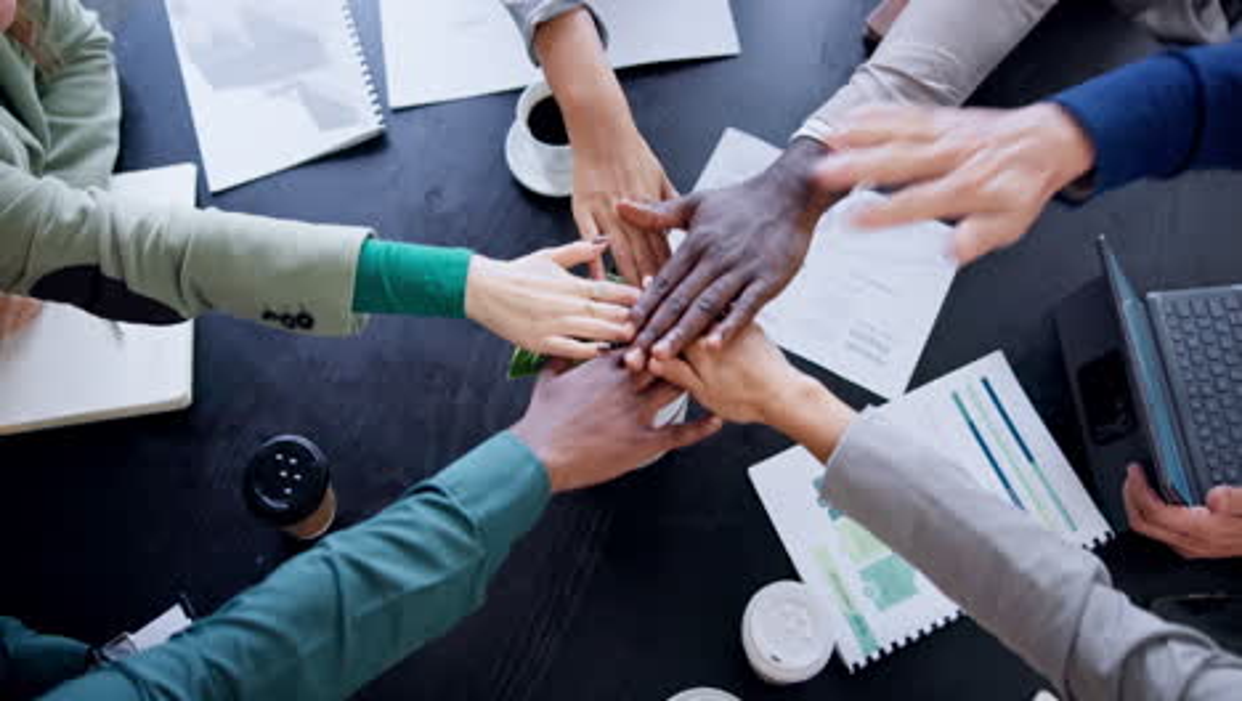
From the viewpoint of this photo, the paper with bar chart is 95.2 centimeters away.
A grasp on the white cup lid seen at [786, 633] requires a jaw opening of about 7.9 centimeters.
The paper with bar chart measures 23.2 centimeters across.
